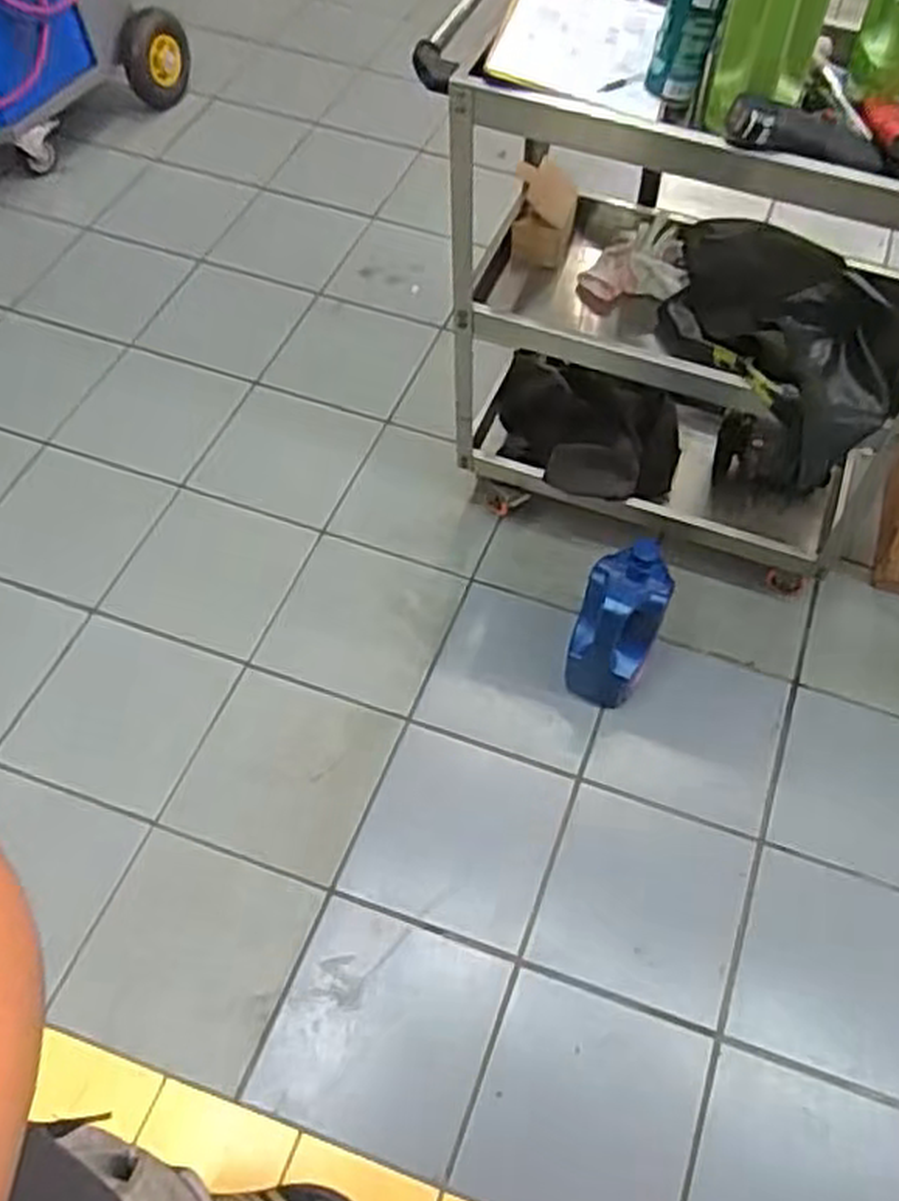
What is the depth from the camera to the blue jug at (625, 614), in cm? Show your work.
Edges: (646, 539), (590, 705)
True size across the view ~ 29.7 cm
Size in pixels = sqrt((646 - 590)**2 + (705 - 539)**2) = 175 px
Focal length ~ 900 px
Depth = focal length * true size / size in pixels = 900 * 29.7 / 175 = 152.7 cm
